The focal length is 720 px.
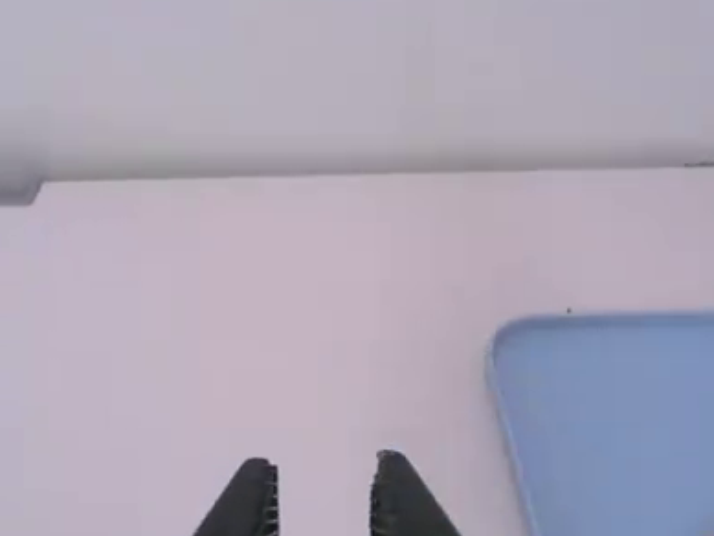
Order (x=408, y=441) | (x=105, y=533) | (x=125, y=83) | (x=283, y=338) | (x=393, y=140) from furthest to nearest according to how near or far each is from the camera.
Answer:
1. (x=393, y=140)
2. (x=125, y=83)
3. (x=283, y=338)
4. (x=408, y=441)
5. (x=105, y=533)

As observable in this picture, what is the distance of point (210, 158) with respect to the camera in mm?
580

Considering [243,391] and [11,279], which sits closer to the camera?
[243,391]

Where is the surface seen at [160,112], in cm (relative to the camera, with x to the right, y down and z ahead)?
(-15.3, -12.1, 55.0)

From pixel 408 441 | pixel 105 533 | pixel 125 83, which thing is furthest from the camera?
pixel 125 83

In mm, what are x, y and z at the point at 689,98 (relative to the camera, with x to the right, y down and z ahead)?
(261, -134, 570)

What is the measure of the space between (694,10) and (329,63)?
0.268 meters

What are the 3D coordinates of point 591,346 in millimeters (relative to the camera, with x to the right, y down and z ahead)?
(138, 46, 435)

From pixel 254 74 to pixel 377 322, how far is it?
0.217 meters

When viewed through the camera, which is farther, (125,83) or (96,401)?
(125,83)

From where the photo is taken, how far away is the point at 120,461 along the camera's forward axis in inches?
14.51

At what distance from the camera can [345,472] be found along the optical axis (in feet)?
1.213

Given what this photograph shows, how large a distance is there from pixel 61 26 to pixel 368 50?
22.3cm

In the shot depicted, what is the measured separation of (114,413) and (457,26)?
1.156 feet

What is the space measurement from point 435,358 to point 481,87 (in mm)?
234

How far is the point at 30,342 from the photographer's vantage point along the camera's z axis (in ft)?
1.406

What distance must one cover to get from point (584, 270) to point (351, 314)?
0.163m

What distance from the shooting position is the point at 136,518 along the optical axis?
34.4 centimetres

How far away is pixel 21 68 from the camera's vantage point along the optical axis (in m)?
0.518

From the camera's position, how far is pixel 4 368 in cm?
41.3

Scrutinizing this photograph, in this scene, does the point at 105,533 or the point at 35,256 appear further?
the point at 35,256

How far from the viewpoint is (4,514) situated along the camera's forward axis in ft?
1.131

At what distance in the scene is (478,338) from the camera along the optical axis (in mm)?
442
